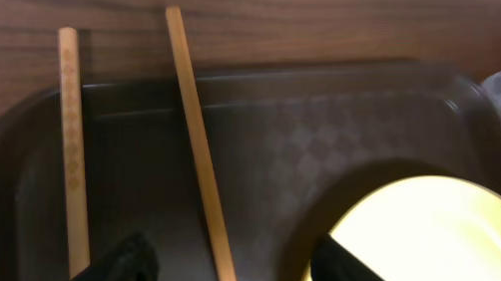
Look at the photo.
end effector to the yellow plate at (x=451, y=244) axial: 7 centimetres
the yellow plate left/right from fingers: 13 centimetres right
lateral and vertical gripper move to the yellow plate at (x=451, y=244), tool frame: 13 centimetres right and 7 centimetres down
